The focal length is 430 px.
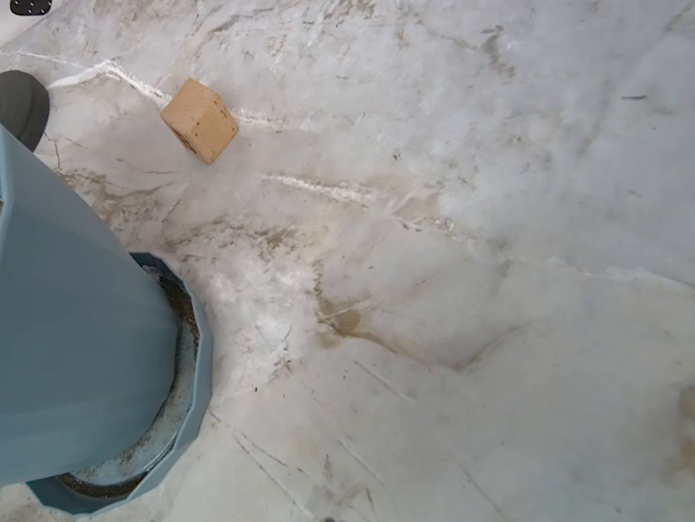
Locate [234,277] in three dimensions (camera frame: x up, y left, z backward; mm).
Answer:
(-9, 63, -229)

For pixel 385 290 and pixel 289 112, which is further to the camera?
pixel 289 112

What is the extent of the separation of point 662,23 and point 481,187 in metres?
0.100

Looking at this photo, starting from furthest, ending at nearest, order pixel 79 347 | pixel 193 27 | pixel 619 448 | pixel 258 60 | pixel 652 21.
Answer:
pixel 193 27 → pixel 258 60 → pixel 652 21 → pixel 619 448 → pixel 79 347

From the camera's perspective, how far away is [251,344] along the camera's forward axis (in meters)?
0.212

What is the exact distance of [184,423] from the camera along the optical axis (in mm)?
180

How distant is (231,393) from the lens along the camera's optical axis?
0.666 feet

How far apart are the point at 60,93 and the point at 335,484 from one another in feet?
1.188

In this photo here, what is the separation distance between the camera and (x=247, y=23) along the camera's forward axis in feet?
1.005

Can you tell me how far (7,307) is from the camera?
0.101 m

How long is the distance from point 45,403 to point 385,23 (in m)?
0.261

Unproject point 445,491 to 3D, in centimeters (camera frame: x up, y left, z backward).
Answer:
(-8.5, -3.7, -17.3)

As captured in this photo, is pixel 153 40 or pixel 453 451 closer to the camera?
pixel 453 451

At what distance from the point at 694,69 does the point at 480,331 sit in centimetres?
13.6

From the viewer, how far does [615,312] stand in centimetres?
19.1

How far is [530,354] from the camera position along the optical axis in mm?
189

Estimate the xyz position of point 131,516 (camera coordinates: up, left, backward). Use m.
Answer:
(-0.120, 0.108, -0.186)

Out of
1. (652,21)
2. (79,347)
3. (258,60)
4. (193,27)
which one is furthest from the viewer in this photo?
(193,27)

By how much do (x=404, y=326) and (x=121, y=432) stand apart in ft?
0.448

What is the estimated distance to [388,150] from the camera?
24.1 centimetres

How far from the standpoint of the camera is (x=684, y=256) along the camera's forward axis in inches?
7.68

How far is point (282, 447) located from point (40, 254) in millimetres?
129

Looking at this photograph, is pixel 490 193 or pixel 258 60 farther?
pixel 258 60
